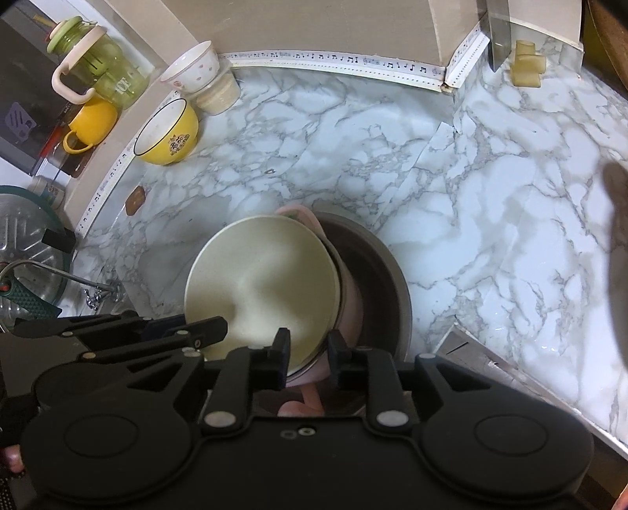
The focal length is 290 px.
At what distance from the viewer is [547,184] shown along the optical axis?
0.215m

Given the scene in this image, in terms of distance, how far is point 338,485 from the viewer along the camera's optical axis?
0.128ft

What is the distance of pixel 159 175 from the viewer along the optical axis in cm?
48.7

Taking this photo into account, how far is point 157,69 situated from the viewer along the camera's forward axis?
460 mm

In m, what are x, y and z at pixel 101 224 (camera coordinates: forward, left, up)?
(0.485, 0.418, 0.084)

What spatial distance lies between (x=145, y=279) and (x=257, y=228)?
1.014ft

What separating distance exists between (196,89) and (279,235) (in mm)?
398

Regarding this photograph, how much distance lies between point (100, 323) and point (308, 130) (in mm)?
332

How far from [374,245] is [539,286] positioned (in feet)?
0.518

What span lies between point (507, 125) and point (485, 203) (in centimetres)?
11.9

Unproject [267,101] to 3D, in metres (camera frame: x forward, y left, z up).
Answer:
(0.428, 0.066, 0.272)

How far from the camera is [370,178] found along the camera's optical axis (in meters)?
0.299

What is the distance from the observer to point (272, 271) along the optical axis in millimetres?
192

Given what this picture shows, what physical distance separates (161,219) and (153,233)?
0.027 meters

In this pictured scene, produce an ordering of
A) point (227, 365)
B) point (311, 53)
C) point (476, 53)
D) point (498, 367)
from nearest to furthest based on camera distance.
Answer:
point (227, 365) < point (498, 367) < point (476, 53) < point (311, 53)

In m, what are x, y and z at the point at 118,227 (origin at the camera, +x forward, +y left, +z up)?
(0.497, 0.379, 0.078)

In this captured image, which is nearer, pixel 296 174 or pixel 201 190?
pixel 296 174

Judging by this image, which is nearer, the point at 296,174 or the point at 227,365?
the point at 227,365

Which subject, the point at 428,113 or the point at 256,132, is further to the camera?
the point at 256,132

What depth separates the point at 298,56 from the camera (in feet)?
1.123

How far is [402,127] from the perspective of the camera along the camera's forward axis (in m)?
0.305

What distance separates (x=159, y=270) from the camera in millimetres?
392

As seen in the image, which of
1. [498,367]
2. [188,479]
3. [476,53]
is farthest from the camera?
[476,53]
